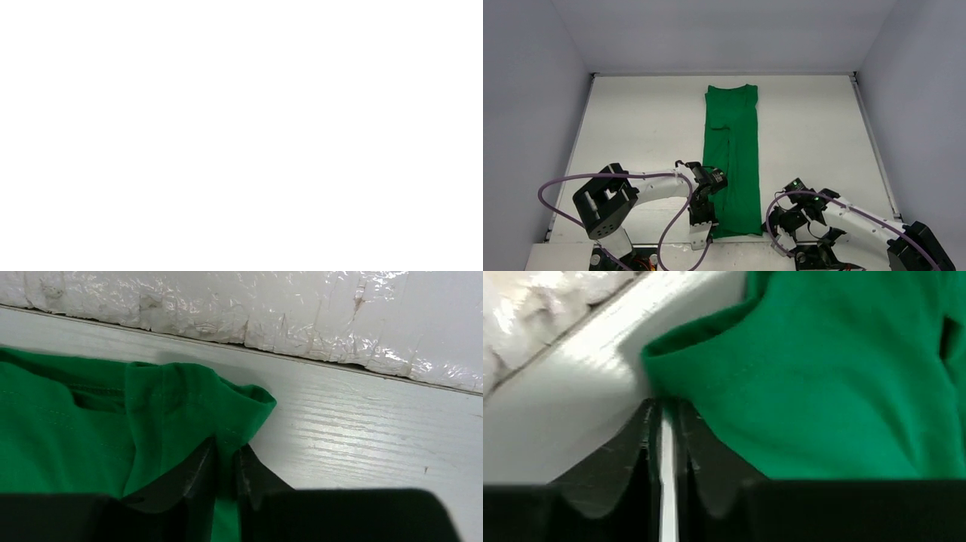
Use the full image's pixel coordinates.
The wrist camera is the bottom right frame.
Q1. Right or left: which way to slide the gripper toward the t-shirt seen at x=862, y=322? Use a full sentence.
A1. Compared with the jaws, the t-shirt seen at x=862, y=322 is off to the right.

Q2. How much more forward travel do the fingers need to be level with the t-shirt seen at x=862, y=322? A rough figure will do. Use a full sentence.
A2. To be level with the t-shirt seen at x=862, y=322, the gripper must still advance 0.04 m.

